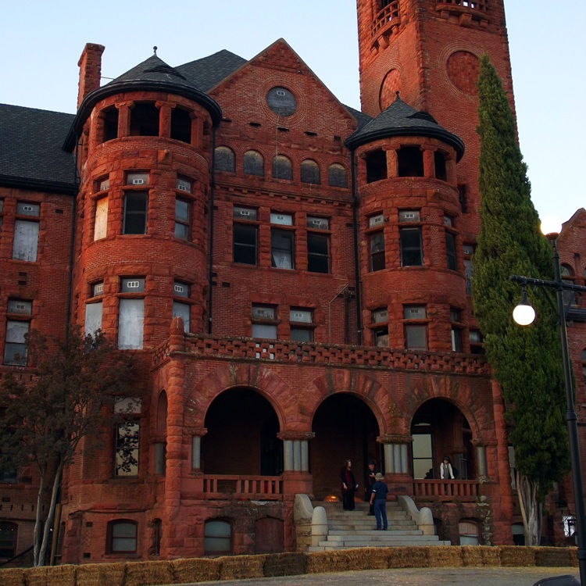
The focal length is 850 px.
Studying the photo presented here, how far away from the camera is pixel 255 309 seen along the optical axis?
33.9 metres

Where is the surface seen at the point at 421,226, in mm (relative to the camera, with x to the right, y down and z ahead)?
(5269, -2738, 34969)

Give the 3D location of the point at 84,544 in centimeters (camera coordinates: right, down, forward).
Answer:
(-687, 829, 2814)

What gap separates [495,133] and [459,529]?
48.7ft

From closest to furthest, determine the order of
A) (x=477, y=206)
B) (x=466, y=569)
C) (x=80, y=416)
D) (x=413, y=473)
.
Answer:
1. (x=466, y=569)
2. (x=80, y=416)
3. (x=413, y=473)
4. (x=477, y=206)

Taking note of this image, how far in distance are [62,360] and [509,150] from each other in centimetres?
1821

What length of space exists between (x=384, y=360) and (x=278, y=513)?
6419 mm

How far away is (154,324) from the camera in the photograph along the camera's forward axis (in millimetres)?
29922

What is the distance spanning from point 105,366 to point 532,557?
14.5 meters

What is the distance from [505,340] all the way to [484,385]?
1824 millimetres

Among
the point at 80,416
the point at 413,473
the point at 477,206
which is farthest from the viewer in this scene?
the point at 477,206

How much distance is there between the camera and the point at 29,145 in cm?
3672

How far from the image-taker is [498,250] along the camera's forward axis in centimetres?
3128

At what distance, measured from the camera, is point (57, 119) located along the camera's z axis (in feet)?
131

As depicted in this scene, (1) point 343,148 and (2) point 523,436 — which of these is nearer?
(2) point 523,436

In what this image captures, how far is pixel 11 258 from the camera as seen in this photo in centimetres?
3322

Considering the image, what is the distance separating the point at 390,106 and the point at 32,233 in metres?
16.6

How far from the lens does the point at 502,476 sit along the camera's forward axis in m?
29.1

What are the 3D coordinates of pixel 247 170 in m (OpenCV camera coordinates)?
(-1.90, -5.07, 35.38)

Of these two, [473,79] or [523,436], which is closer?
[523,436]

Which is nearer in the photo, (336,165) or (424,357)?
(424,357)

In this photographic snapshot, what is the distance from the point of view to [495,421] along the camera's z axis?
29828 millimetres

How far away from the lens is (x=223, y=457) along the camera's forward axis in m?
31.6
